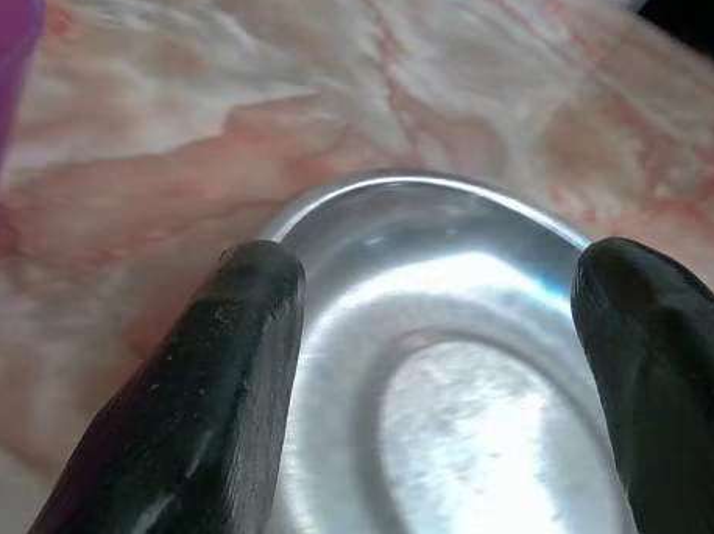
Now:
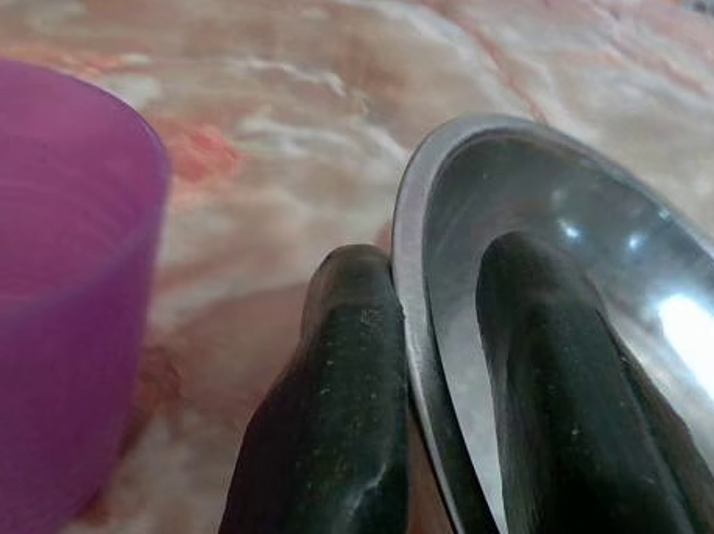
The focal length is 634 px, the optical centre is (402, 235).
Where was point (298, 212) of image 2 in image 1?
[142, 87]
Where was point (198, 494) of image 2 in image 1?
[46, 341]
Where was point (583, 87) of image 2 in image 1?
[426, 6]
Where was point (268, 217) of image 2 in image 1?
[111, 87]
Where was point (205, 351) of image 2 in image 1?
[46, 211]
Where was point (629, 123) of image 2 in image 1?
[464, 46]
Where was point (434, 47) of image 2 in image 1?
out of view
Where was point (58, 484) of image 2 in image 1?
out of view
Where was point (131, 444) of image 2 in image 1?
out of view
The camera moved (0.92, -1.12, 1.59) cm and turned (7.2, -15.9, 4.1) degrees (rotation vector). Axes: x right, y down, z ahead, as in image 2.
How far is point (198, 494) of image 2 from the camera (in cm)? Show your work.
Same point in image 1: (46, 341)
Lens distortion: small
Without the rotation = (46, 341) rotated by (-7.2, 15.9, -4.1) degrees = (254, 427)
Disparity in y = 427 - 494 = -67 px
Pixels from centre = 427 - 235 = 192 px
Depth = (focal length * move down - pixels from centre * move ahead) / disparity = (634 * (-1.12) - 192 * 1.59) / (-67) = (-710.08 - 305.28) / (-67) = -1015.36 / (-67) = 15.2 cm
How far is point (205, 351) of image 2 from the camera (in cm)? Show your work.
Same point in image 1: (46, 211)
Lens distortion: small
Without the rotation = (46, 211) rotated by (-7.2, 15.9, -4.1) degrees = (252, 307)
Disparity in x = 252 - 205 = 47 px
Pixels from centre = 252 - 402 = -150 px
Depth = (focal length * move right - pixels from centre * move ahead) / disparity = (634 * 0.92 - (-150) * 1.59) / 47 = (583.28 - (-238.5)) / 47 = 821.78 / 47 = 17.5 cm
